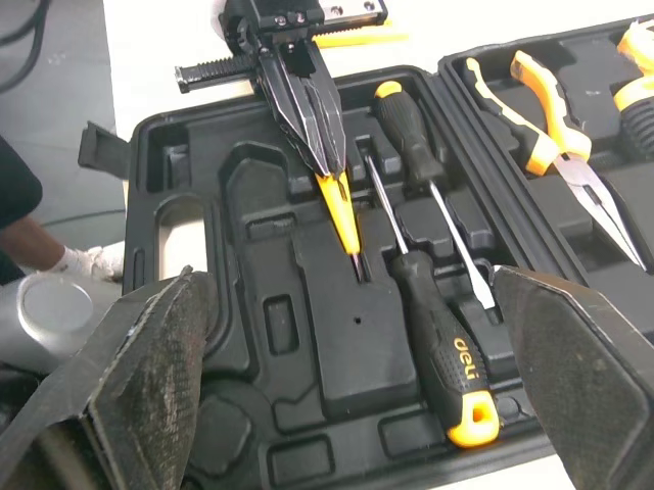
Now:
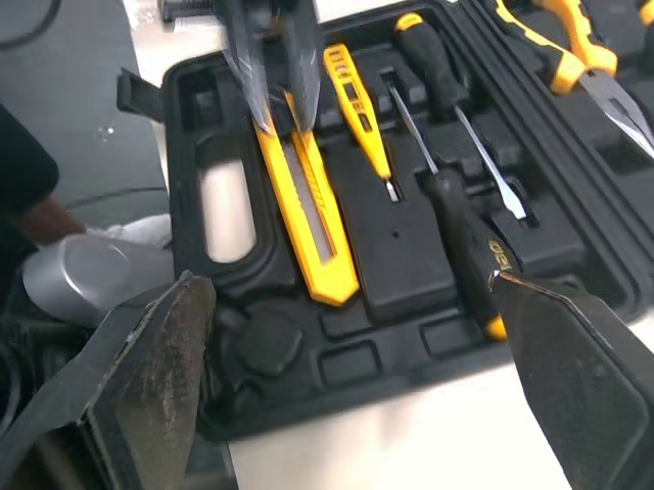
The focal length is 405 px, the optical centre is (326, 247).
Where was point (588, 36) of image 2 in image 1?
[563, 118]
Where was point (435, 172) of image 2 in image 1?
[405, 251]
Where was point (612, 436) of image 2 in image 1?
on the gripper
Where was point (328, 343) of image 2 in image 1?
[279, 437]
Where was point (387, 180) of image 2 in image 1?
[355, 257]
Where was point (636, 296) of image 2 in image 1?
hidden
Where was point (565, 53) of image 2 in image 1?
[541, 134]
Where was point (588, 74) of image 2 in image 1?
[562, 157]
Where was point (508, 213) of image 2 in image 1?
[476, 303]
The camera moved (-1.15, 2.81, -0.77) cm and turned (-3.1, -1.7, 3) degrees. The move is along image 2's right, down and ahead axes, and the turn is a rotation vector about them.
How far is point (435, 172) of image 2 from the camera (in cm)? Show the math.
Match in image 1: (405, 251)
Lens distortion: small
Corrected for the turn = (405, 251) rotated by (3.1, 1.7, -3) degrees = (417, 225)
Disparity in y = 225 - 172 = 53 px
Pixels from centre = 225 - 247 = -22 px
Depth = (focal length · move down - pixels from centre · move ahead) / disparity = (405 · 2.81 - (-22) · (-0.77)) / 53 = (1138.05 - 16.94) / 53 = 1121.11 / 53 = 21.2 cm
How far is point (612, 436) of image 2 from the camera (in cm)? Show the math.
Match in image 1: it moves with the camera, so can't triangulate
Depth by eye ≈ 6.0 cm
